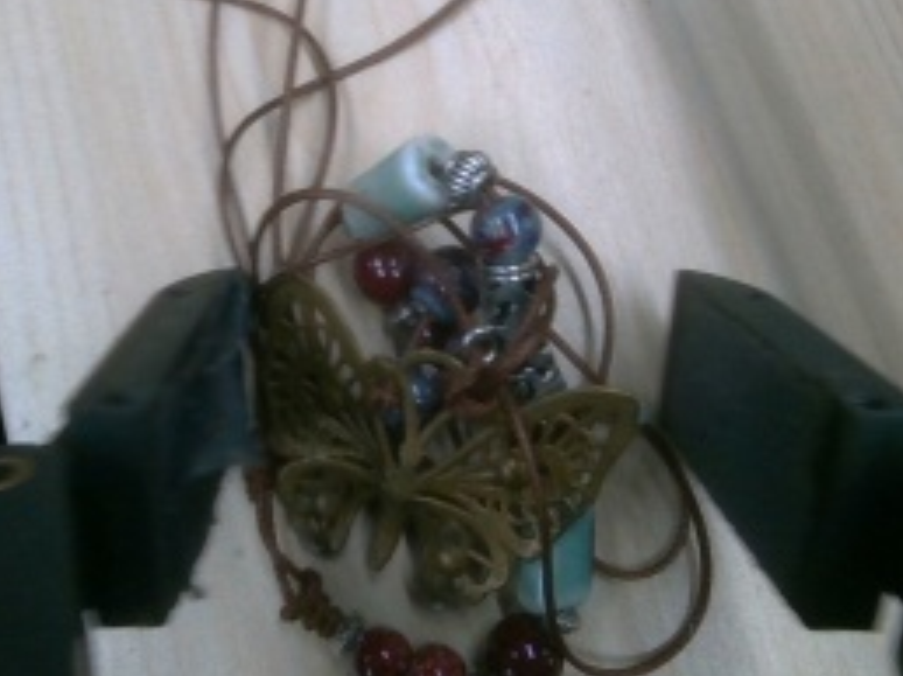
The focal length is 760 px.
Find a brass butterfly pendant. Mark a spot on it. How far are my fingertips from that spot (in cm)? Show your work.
Where the fingertips would meet: pixel (443, 328), depth ~ 11.2 cm
Brass butterfly pendant: pixel (428, 471), depth ~ 9.5 cm
Forward = object depth - fingertip depth = 9.5 - 11.2 = -1.7 cm
Right of the fingertips ~ -0.3 cm
Down from the fingertips ~ 1.7 cm
Distance = sqrt(forward**2 + right**2 + down**2) = sqrt((-1.7)**2 + (-0.3)**2 + 1.7**2) = 2.4 cm
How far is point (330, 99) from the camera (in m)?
0.11
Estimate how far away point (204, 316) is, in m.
0.08
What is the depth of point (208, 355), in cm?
7.7
